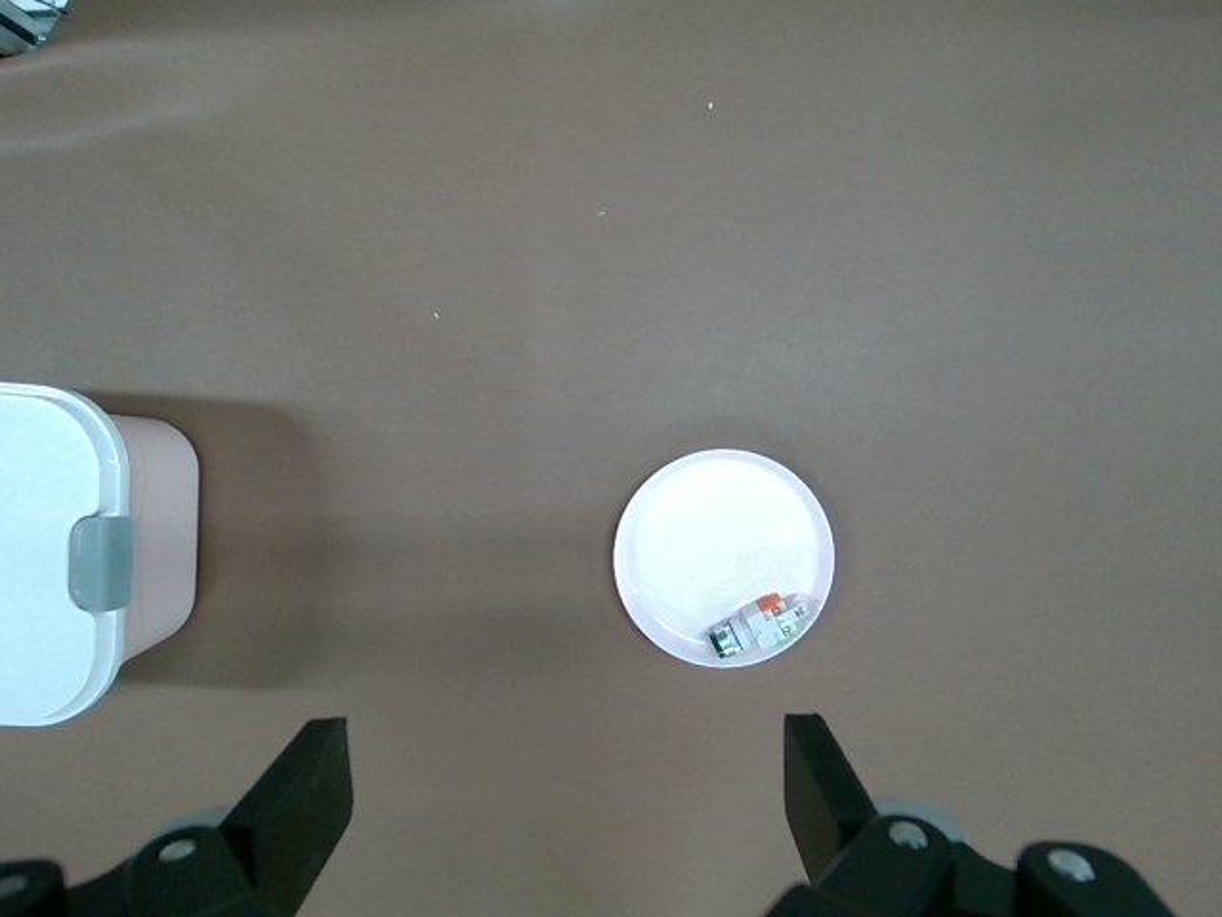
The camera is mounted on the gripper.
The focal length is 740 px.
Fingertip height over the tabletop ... 47.7 centimeters.
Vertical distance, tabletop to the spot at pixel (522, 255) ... 0.0 centimeters.
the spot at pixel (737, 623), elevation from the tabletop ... 2.1 centimeters.
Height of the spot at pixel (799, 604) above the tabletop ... 1.9 centimeters.
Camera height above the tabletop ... 63.8 centimeters.
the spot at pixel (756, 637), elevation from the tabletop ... 3.5 centimeters.
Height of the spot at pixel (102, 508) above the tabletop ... 14.8 centimeters.
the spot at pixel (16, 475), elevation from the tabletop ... 15.2 centimeters.
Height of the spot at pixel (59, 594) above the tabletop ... 15.1 centimeters.
